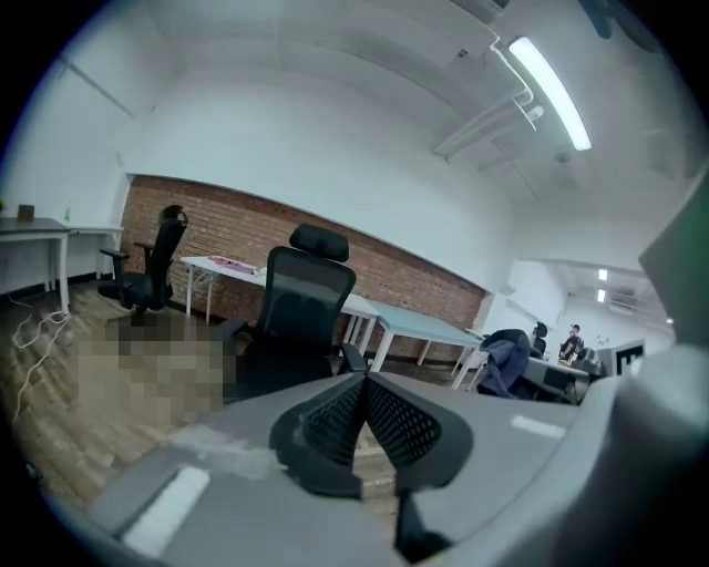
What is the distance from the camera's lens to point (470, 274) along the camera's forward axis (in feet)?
6.64

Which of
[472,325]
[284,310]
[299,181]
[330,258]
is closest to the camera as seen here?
[284,310]

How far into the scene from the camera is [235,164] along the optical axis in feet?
3.70

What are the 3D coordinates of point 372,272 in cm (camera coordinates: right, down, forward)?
(13.1, -21.0, 182.0)

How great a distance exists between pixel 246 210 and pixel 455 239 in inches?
93.08

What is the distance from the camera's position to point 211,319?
1.45 meters

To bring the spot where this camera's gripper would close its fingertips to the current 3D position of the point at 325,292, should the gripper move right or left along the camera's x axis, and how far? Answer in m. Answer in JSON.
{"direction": "left", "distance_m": 0.210}

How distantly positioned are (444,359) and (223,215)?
11.399 feet

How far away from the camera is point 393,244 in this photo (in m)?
1.69

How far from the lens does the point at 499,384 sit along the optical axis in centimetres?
13.6

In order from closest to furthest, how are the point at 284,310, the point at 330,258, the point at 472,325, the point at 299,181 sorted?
the point at 284,310 < the point at 330,258 < the point at 299,181 < the point at 472,325

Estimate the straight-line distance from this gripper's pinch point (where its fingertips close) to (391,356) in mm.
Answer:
2184

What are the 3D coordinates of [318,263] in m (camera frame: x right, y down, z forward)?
(-0.241, -0.166, 0.927)

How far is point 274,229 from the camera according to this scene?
1.48 meters

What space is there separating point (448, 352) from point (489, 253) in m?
1.65

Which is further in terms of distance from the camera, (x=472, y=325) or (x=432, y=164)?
(x=472, y=325)

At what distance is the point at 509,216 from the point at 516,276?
98.8 cm

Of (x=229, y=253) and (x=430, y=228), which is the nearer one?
(x=229, y=253)

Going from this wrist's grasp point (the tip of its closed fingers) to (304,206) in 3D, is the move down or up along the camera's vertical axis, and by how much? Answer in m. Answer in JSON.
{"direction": "up", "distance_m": 0.846}

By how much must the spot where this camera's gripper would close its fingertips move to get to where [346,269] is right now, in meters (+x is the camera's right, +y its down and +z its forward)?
(-0.095, -0.186, 0.868)

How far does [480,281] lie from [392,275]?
53.70 inches

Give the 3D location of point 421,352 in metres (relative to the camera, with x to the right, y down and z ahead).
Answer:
(0.861, 0.864, 2.228)

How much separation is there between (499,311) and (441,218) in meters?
1.87

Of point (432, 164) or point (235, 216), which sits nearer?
point (235, 216)

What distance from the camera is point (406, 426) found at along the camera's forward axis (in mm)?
67

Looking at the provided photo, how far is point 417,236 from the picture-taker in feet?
5.68

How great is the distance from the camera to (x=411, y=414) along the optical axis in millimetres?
66
